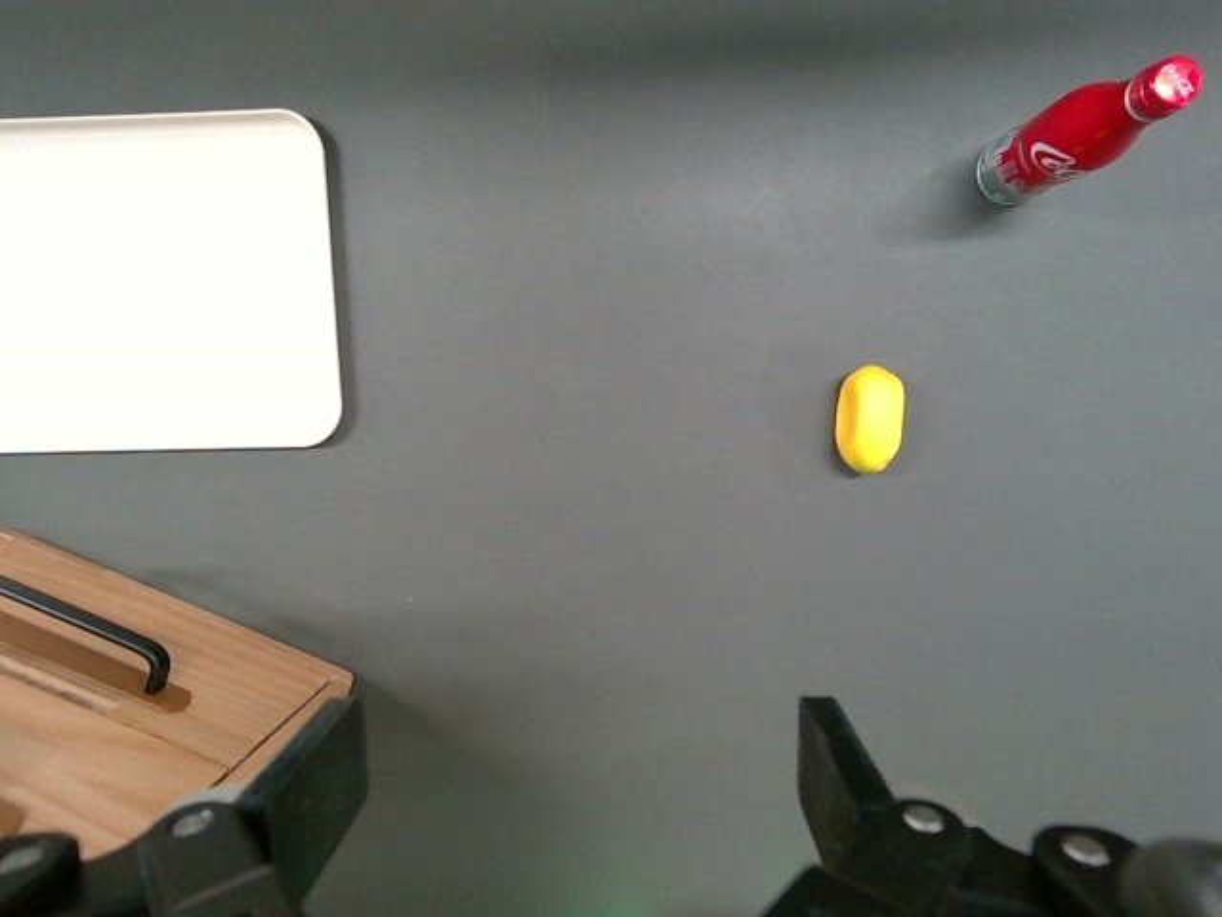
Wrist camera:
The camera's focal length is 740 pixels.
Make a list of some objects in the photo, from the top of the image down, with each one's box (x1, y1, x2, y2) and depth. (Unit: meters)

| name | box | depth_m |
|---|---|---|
| red bottle | [976, 55, 1203, 204] | 0.434 |
| white rectangular tray | [0, 111, 342, 453] | 0.585 |
| yellow oval object | [834, 365, 905, 474] | 0.549 |
| wooden box | [0, 529, 351, 858] | 0.423 |

